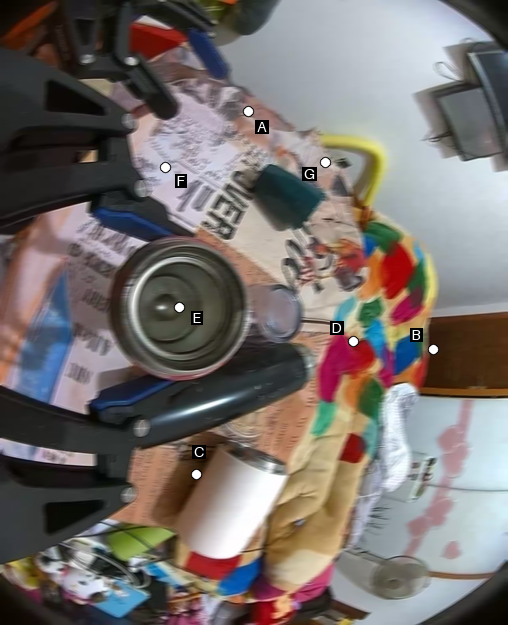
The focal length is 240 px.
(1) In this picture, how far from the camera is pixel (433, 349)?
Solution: 206.2 cm
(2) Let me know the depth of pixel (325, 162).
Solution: 59.5 cm
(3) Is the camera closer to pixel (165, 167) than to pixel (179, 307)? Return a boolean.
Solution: false
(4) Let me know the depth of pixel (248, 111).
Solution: 41.9 cm
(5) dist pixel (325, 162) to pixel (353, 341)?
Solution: 52.3 cm
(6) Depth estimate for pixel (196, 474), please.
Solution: 22.8 cm
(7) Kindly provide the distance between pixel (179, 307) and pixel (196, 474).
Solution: 24.7 cm
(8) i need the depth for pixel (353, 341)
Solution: 62.6 cm
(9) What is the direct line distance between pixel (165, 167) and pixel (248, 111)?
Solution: 33.3 cm
